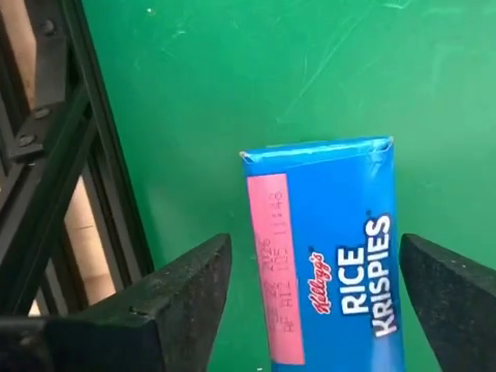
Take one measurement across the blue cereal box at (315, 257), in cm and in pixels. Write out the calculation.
Actual size ≈ 3.9 cm
Endpoints: (258, 261), (397, 253)
Size in the image = sqrt((397 - 258)^2 + (261 - 253)^2) = 139 px
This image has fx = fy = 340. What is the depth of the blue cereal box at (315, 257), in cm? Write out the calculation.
Depth = focal length * actual size / size in the image = 340 * 3.9 / 139 = 9.5 cm
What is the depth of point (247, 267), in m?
0.228
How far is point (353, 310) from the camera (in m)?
0.093
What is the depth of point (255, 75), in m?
0.205
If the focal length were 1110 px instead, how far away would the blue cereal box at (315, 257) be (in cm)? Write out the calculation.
Depth = focal length * actual size / size in the image = 1110 * 3.9 / 139 = 31.1 cm
